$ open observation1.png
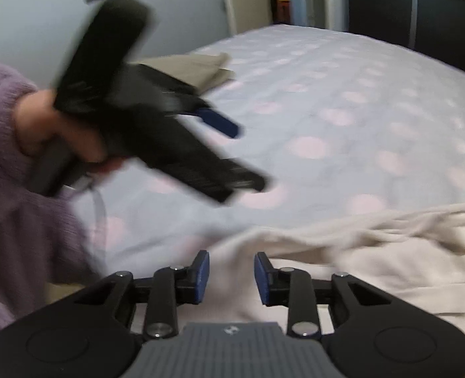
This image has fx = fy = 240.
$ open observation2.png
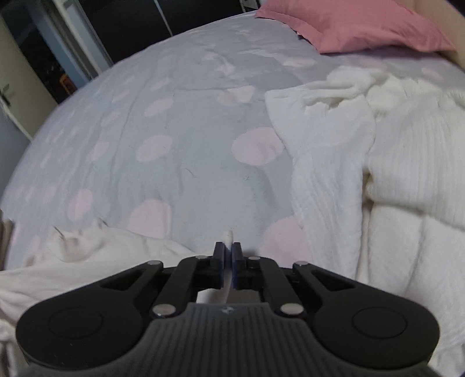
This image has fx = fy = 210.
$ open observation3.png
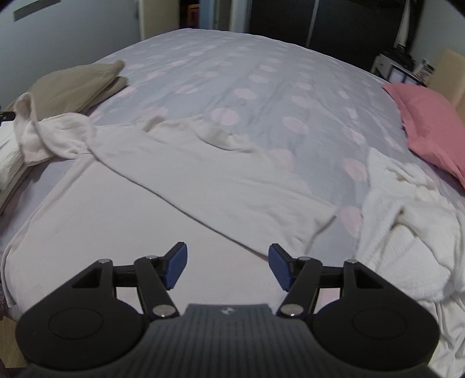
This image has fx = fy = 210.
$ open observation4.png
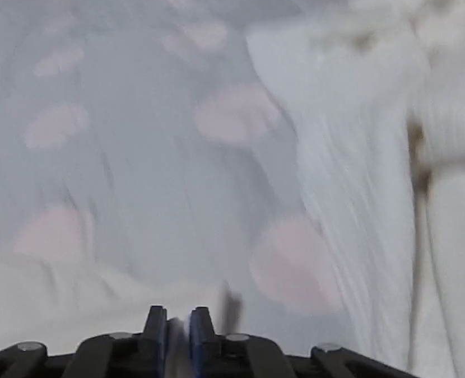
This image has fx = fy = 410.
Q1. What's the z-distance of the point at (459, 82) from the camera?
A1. 199 millimetres

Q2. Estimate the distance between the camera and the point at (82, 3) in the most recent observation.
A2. 625 millimetres

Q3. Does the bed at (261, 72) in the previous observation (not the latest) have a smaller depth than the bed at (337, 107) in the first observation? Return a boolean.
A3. false

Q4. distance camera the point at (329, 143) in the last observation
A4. 260 millimetres

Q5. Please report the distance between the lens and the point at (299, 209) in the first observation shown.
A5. 363 millimetres

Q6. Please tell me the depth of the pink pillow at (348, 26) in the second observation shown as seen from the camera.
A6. 348 millimetres

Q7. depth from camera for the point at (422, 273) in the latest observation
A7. 195 millimetres

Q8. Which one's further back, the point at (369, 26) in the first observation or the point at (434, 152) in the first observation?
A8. the point at (369, 26) in the first observation

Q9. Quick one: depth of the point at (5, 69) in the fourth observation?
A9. 516 millimetres

